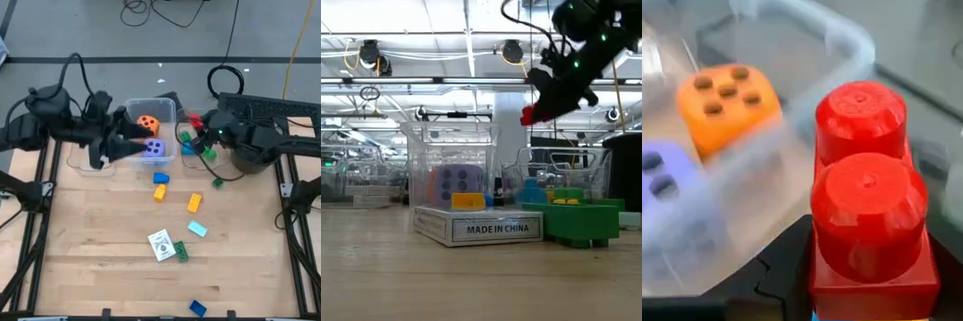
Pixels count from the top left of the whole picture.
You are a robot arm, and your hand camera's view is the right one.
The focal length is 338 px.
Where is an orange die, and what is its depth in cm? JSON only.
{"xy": [726, 99], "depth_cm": 28.9}
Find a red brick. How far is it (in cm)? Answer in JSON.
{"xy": [867, 205], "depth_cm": 7.3}
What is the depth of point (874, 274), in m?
0.079
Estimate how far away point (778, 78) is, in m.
0.344
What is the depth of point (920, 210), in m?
0.076
